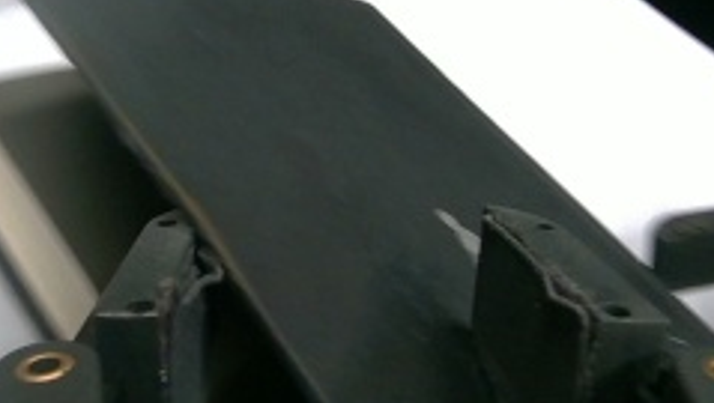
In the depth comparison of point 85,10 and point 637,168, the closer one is point 85,10.
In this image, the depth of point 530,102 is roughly 31 cm.
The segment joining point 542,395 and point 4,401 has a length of 6 cm.
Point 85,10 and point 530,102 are 23 cm apart.
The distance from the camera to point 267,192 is 12 cm.
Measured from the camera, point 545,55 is 35 cm away.
